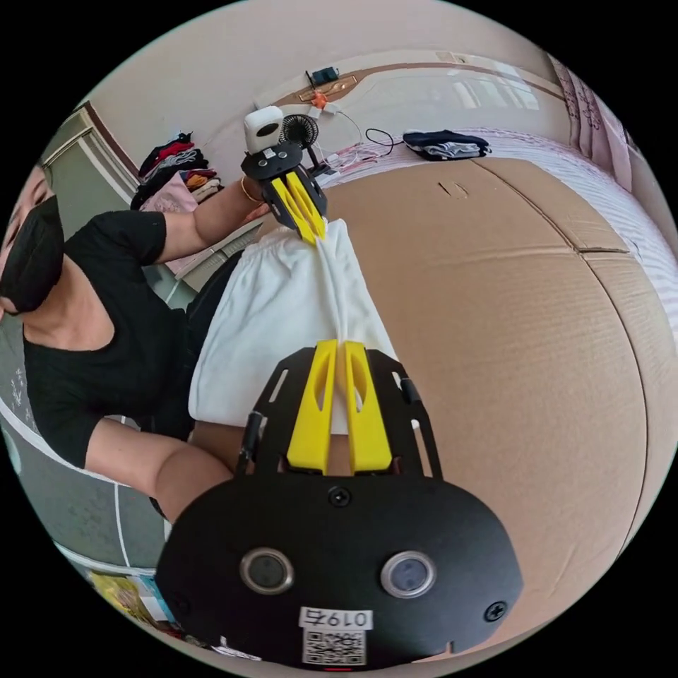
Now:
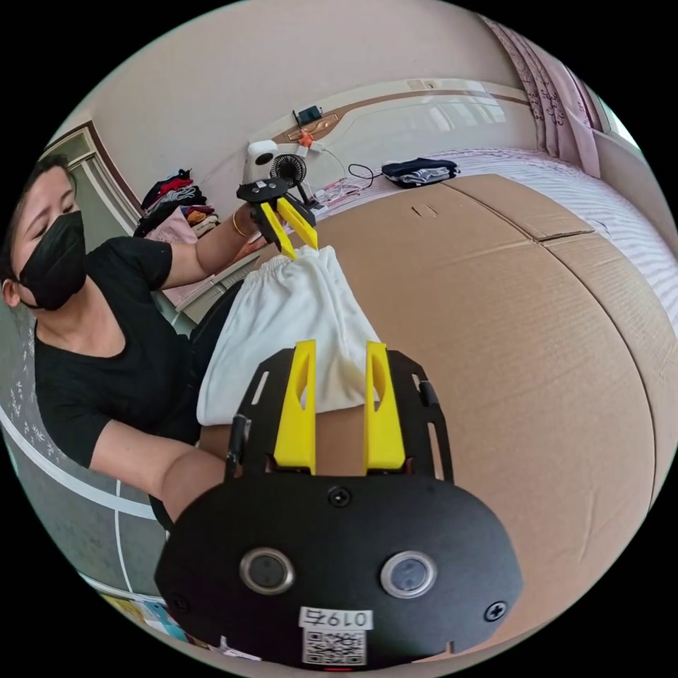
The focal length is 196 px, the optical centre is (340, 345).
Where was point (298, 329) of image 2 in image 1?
[298, 325]
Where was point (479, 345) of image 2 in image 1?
[508, 372]
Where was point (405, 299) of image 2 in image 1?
[429, 299]
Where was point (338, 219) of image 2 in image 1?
[352, 187]
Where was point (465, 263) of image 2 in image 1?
[501, 261]
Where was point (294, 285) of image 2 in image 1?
[295, 265]
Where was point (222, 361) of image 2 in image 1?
[214, 353]
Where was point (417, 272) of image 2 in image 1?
[445, 264]
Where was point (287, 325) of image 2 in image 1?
[286, 318]
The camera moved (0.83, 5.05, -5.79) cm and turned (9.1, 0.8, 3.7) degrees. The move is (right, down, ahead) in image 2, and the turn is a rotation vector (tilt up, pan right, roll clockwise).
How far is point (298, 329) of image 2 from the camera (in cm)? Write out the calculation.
Match in image 1: (298, 325)
Lens distortion: small
Without the rotation = (298, 325) rotated by (-9.1, -0.8, -3.7) degrees = (295, 359)
Parallax in y = 359 - 329 = 30 px
Pixels from centre = 359 - 345 = 14 px
Depth = (focal length * move down - pixels from centre * move ahead) / parallax = (196 * 5.05 - 14 * (-5.79)) / 30 = (989.8 - (-81.06)) / 30 = 1070.86 / 30 = 35.7 cm
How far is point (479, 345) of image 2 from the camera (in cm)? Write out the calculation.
Match in image 1: (508, 372)
Lens distortion: too large to triangulate
Depth ~ 24.7 cm
